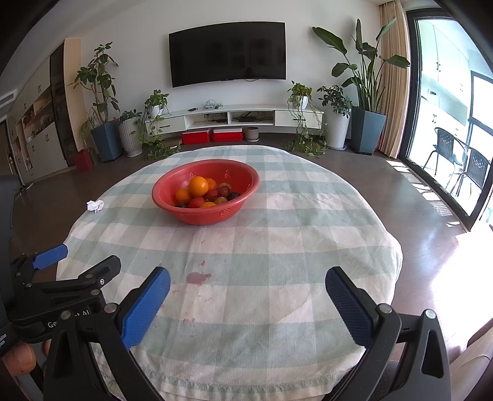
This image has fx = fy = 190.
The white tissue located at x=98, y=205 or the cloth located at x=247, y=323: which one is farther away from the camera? the white tissue
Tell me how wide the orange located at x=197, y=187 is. 3.9cm
